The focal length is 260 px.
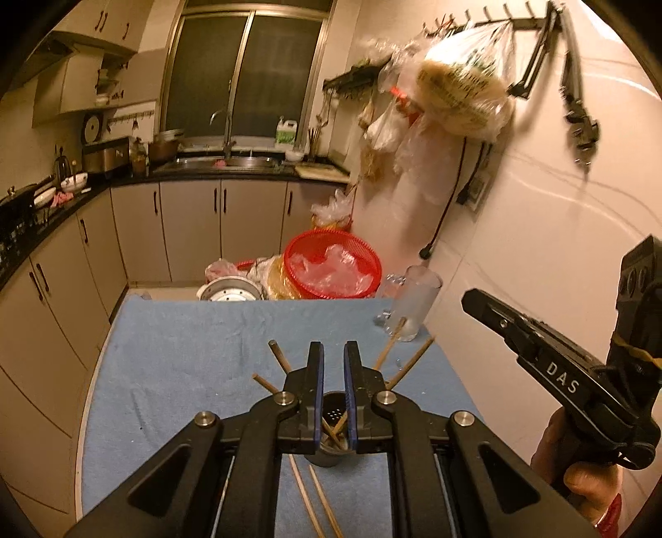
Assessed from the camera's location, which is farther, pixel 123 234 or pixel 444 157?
pixel 123 234

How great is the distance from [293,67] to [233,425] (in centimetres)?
206.3

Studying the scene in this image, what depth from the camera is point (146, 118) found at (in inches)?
45.07

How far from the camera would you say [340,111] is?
1.37m

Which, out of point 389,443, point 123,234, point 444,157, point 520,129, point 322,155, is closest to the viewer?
point 389,443

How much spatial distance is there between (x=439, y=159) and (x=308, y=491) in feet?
2.42

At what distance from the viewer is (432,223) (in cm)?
70.4

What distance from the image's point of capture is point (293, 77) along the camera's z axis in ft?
4.53

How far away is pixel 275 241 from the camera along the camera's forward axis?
1.48m

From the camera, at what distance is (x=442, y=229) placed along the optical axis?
666 millimetres

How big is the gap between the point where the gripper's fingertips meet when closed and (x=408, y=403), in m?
0.06

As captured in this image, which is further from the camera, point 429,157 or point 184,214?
point 184,214

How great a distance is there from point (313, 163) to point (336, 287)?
1.14m

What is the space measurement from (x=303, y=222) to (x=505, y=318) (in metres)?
1.40

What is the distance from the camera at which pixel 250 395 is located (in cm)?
35.7

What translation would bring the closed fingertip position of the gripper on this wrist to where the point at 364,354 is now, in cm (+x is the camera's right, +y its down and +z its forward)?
(6.7, 10.2, 34.7)

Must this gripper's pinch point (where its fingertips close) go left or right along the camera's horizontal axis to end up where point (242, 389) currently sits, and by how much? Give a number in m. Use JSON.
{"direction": "left", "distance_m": 0.140}

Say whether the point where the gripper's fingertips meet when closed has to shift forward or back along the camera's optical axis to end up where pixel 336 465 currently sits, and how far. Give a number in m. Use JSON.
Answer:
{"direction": "forward", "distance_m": 0.161}

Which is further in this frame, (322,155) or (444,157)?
(322,155)

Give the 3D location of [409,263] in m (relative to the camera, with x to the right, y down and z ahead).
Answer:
(0.267, -0.069, 0.829)

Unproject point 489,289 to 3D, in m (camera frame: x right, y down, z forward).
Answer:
(0.371, 0.011, 0.509)

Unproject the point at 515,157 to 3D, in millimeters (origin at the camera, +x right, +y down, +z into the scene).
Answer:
(406, -277, 394)

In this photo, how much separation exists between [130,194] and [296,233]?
1037mm

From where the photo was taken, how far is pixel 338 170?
1.48 metres

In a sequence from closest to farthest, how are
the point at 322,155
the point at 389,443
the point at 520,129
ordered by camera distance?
the point at 389,443
the point at 520,129
the point at 322,155

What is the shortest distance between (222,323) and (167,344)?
0.12m

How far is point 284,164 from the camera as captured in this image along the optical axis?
1423 millimetres
